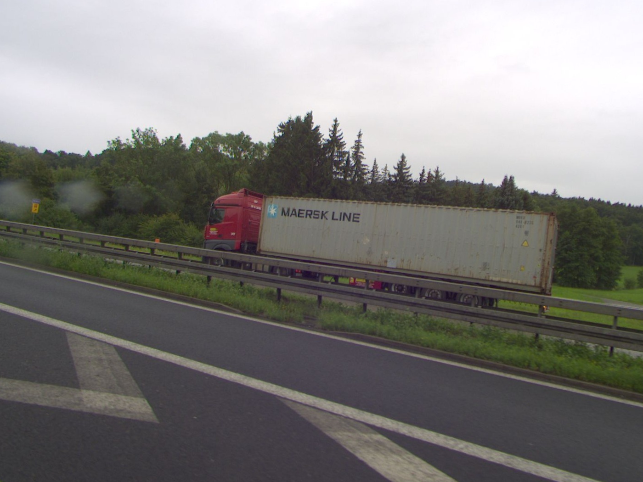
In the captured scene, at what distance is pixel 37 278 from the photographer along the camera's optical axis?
12676 mm

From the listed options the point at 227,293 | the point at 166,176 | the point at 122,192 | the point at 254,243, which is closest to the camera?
the point at 227,293

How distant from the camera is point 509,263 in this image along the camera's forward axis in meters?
15.1

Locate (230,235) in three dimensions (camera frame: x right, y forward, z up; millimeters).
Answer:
(-4214, 21624, 215)

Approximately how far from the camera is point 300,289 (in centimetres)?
1165

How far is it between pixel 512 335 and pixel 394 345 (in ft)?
10.6

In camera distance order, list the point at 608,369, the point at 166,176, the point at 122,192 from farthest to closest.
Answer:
the point at 166,176 > the point at 122,192 > the point at 608,369

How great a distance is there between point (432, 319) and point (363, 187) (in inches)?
1916

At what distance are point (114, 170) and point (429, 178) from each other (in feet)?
156

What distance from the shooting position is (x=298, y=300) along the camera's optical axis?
12.8 meters

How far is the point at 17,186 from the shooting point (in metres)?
55.3

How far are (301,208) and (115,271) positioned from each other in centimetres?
801

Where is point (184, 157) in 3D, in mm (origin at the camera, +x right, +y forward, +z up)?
(-20705, 71471, 12274)

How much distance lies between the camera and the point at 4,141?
59950mm

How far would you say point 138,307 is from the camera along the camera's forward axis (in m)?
9.83

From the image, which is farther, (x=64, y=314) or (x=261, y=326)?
(x=261, y=326)

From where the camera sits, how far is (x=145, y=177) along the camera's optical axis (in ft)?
223

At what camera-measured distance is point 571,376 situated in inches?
294

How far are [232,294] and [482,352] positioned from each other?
6652 millimetres

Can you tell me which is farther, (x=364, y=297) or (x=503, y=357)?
(x=364, y=297)

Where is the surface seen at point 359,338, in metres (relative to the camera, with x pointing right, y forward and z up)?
(0.80, 9.41, -1.97)

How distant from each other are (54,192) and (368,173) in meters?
38.4

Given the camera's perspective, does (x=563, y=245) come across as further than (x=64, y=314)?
Yes
